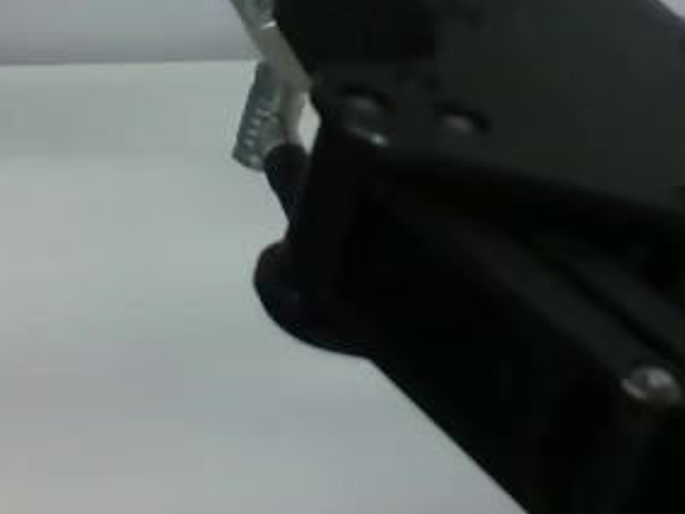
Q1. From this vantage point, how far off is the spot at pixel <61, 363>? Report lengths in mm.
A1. 511

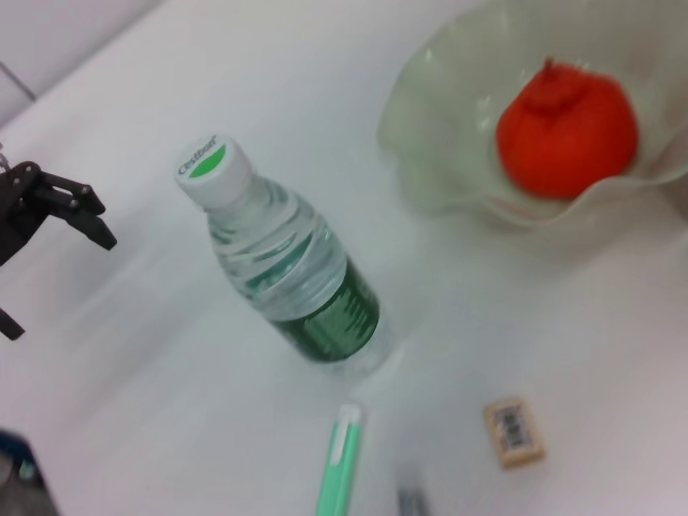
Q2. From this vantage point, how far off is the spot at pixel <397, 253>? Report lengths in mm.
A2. 450

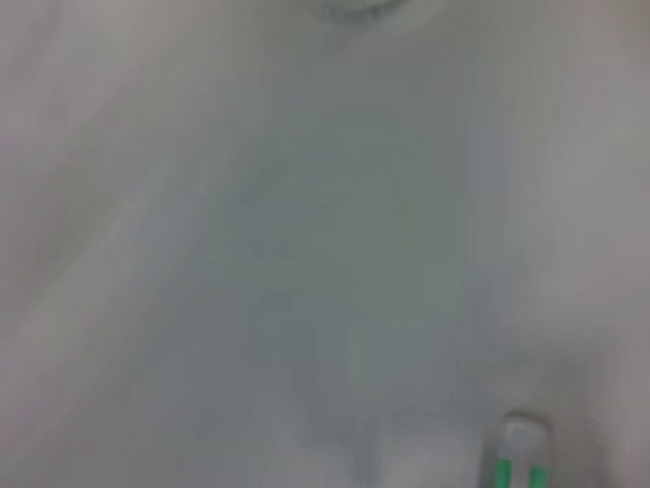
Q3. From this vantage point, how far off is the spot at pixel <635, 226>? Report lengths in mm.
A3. 196

